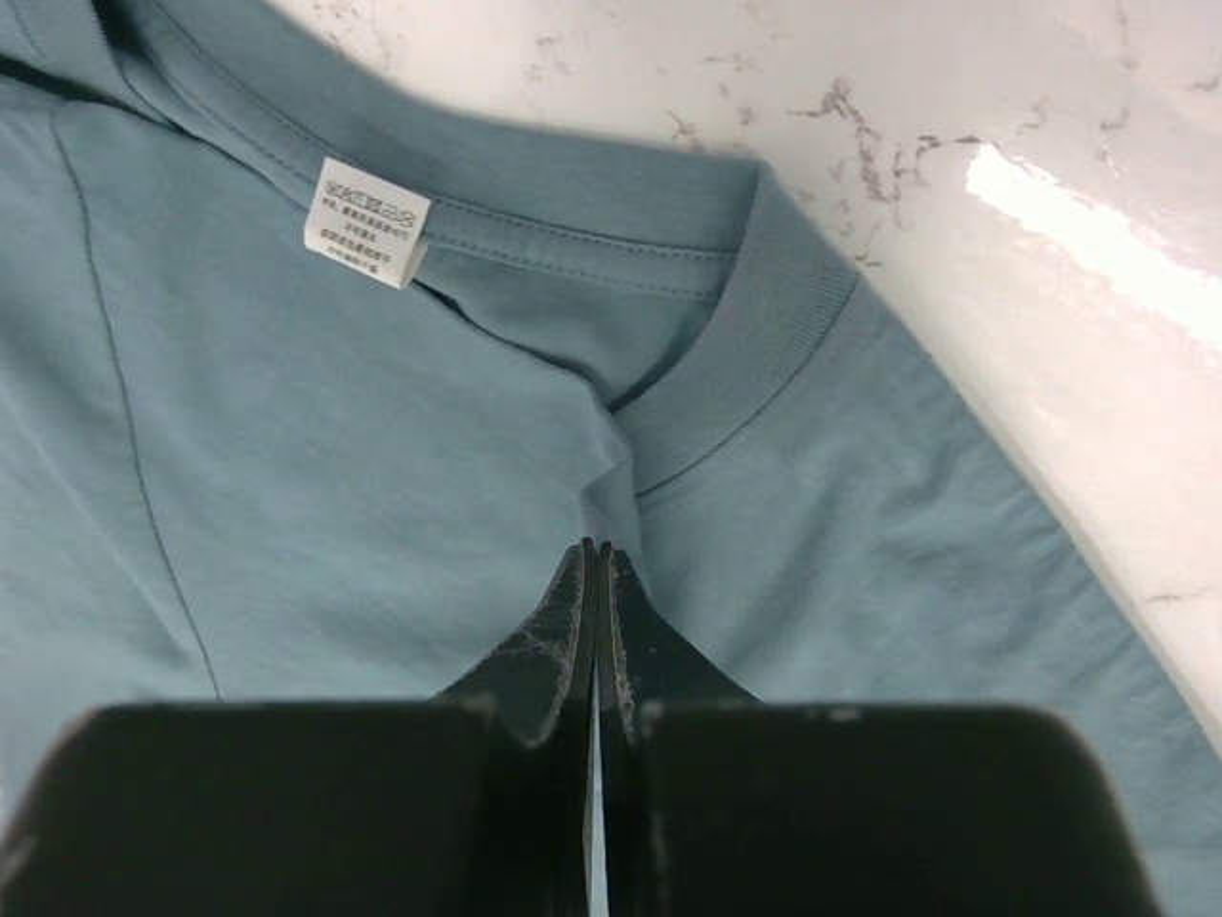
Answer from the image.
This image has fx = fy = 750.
Let me know whether the white label at (367,220) exceeds 10 millimeters in width.
Answer:
Yes.
